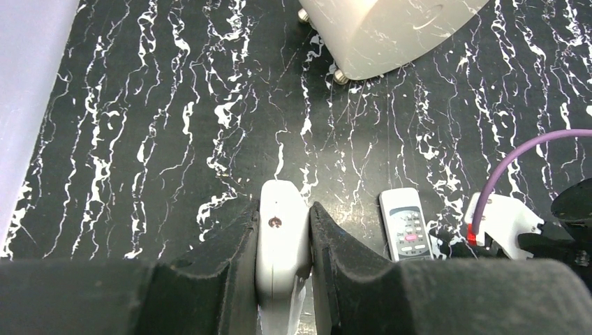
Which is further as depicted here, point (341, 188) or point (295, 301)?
point (341, 188)

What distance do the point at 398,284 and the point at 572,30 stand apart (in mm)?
752

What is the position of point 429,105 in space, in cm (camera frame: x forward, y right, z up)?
(47.8, 22.2, 10.3)

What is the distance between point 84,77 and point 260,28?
284 millimetres

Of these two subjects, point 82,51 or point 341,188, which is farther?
point 82,51

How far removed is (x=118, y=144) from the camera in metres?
0.429

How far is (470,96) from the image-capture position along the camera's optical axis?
1.601 feet

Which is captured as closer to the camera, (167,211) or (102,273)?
(102,273)

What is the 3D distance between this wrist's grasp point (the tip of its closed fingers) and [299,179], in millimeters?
284

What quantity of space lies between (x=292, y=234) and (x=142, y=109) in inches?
16.39

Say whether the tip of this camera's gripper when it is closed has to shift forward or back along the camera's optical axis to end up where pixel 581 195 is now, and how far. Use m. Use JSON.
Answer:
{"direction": "forward", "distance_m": 0.092}

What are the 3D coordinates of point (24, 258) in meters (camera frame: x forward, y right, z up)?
(0.382, -0.342, -0.113)

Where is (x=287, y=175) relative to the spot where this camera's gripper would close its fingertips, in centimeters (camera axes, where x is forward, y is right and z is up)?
(28.3, -0.2, 1.0)

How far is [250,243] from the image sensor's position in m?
0.098

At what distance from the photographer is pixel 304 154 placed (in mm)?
443

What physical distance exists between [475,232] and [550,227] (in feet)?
0.286

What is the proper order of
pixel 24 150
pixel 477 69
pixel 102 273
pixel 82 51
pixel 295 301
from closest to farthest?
pixel 102 273
pixel 295 301
pixel 24 150
pixel 82 51
pixel 477 69

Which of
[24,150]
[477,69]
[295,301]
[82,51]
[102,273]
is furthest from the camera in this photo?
[477,69]

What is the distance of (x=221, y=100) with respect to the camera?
0.457 metres

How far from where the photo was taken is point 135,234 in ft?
1.307

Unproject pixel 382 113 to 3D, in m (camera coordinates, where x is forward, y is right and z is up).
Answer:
(0.469, 0.143, 0.089)

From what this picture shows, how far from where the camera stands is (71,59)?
46.0 cm

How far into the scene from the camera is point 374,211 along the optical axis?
42.7cm

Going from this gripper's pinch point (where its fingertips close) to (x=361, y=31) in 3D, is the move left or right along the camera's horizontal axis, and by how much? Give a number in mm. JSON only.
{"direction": "right", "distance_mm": 77}

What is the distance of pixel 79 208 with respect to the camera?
40.3 cm

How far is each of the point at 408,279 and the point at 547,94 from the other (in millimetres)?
640

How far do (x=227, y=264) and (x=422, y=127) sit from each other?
0.460 metres
